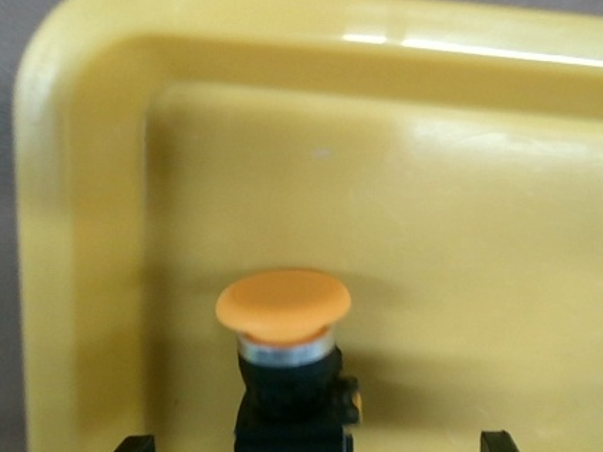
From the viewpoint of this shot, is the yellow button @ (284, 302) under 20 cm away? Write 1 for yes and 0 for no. 1
